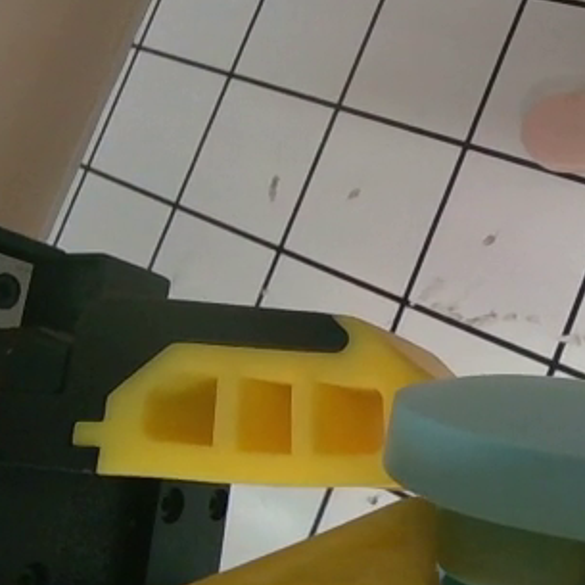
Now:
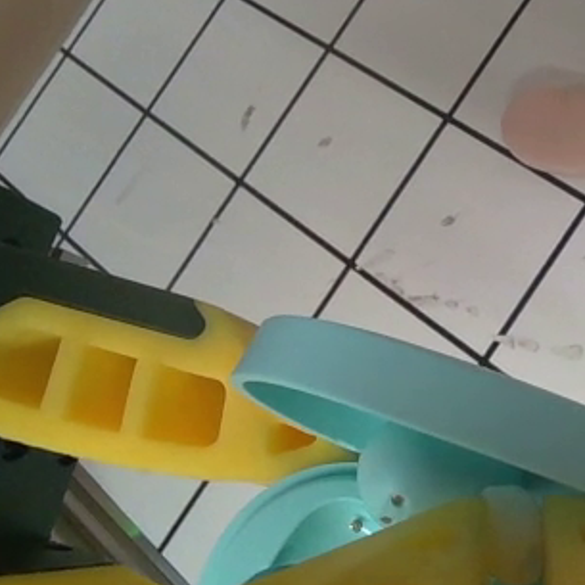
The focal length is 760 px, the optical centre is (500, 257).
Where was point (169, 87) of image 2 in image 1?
[192, 177]
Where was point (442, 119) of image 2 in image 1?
[461, 148]
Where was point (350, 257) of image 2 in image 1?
[402, 296]
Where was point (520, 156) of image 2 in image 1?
[545, 164]
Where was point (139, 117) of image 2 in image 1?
[169, 212]
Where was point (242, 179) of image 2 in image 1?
[282, 246]
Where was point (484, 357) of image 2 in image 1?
[553, 360]
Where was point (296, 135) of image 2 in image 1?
[324, 194]
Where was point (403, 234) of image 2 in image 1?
[449, 263]
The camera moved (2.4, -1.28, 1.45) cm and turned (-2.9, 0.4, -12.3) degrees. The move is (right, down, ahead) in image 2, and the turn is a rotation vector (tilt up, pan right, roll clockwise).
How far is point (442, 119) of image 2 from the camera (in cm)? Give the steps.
In image 1: (461, 148)
Lens distortion: small
Corrected for the turn = (461, 148) rotated by (2.9, -0.4, 12.3) degrees = (484, 102)
Disparity in x = 484 - 442 = 42 px
Pixels from centre = 484 - 500 = -16 px
Depth = (focal length * move right - pixels from centre * move ahead) / disparity = (760 * 2.4 - (-16) * 1.45) / 42 = (1824 - (-23.2)) / 42 = 1847.2 / 42 = 44.0 cm
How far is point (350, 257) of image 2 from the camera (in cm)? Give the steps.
In image 1: (402, 296)
Lens distortion: small
Corrected for the turn = (402, 296) rotated by (2.9, -0.4, 12.3) degrees = (395, 235)
Disparity in x = 395 - 350 = 45 px
Pixels from centre = 395 - 500 = -105 px
Depth = (focal length * move right - pixels from centre * move ahead) / disparity = (760 * 2.4 - (-105) * 1.45) / 45 = (1824 - (-152.25)) / 45 = 1976.25 / 45 = 43.9 cm
